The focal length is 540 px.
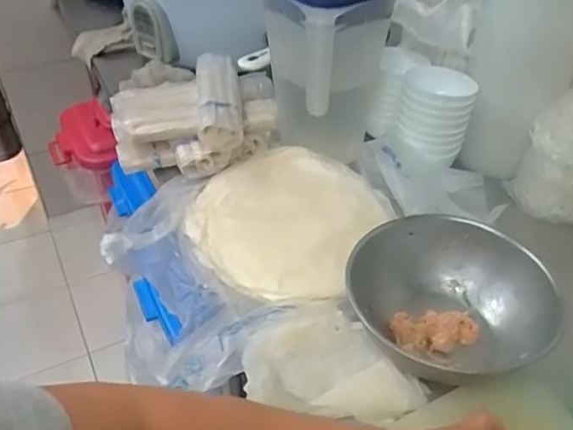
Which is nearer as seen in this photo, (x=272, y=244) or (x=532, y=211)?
(x=272, y=244)

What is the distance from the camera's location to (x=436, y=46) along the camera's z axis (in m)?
0.855

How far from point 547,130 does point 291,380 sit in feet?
1.619

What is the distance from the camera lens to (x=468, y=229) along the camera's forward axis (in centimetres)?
63.9

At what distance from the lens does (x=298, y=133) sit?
2.658 feet

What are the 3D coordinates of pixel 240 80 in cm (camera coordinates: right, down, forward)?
(-7.6, -22.4, 90.9)

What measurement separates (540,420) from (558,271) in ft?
1.194

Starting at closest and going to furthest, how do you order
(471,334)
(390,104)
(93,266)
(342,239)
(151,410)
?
1. (151,410)
2. (471,334)
3. (342,239)
4. (390,104)
5. (93,266)

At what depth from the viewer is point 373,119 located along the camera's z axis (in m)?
0.859

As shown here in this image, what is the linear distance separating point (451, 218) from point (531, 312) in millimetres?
139

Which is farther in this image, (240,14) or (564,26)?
(240,14)

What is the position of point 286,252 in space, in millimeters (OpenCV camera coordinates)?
(1, 47, 677)

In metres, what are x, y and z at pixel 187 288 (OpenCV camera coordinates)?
(-0.121, 0.090, 0.673)

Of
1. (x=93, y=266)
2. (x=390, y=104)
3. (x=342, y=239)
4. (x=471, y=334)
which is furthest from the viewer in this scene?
(x=93, y=266)

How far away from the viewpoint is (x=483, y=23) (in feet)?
2.575

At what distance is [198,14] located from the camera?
1.038 metres

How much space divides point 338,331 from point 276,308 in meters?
0.076

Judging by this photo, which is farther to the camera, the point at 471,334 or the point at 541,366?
the point at 541,366

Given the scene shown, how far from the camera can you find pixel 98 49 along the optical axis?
1234mm

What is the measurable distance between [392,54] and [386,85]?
110mm

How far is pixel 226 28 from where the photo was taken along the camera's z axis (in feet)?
3.479

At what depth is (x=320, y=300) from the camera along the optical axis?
2.081ft

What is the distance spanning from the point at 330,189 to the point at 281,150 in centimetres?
11.0
